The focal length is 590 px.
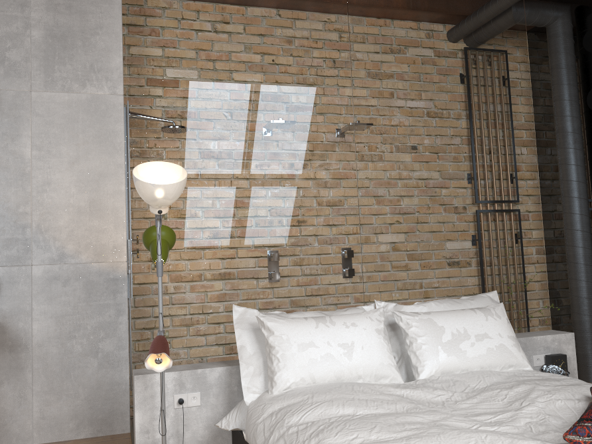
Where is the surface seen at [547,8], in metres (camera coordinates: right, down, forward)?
(2.07, -1.76, 4.81)

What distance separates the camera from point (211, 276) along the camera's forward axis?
3.43 meters

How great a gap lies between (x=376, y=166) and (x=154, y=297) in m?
1.61

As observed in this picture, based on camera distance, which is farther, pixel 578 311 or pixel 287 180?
pixel 578 311

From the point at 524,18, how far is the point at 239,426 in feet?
11.3

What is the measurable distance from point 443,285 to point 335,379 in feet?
4.20

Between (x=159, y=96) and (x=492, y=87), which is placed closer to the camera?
(x=159, y=96)

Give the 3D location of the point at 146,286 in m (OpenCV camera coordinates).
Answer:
(-0.84, 0.36, 3.32)

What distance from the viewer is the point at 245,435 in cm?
278

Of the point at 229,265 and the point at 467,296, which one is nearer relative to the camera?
the point at 229,265

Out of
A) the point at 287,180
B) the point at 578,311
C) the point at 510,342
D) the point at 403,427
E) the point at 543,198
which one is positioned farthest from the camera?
the point at 543,198

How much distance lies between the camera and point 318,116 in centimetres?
372

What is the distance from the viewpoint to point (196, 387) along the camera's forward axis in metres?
3.15

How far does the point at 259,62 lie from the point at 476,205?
1.75 m

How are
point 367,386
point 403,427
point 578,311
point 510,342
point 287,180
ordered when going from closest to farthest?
point 403,427 → point 367,386 → point 510,342 → point 287,180 → point 578,311

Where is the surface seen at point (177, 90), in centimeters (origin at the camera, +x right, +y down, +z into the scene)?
(-70, -78, 346)

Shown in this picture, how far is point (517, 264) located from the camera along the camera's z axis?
13.4ft

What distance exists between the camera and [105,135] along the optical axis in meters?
3.93

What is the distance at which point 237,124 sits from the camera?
11.7 feet

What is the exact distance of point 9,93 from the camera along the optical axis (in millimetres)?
3771

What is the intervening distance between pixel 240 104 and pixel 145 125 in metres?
0.58

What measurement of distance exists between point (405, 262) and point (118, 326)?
6.28 feet

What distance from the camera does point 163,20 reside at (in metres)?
3.48
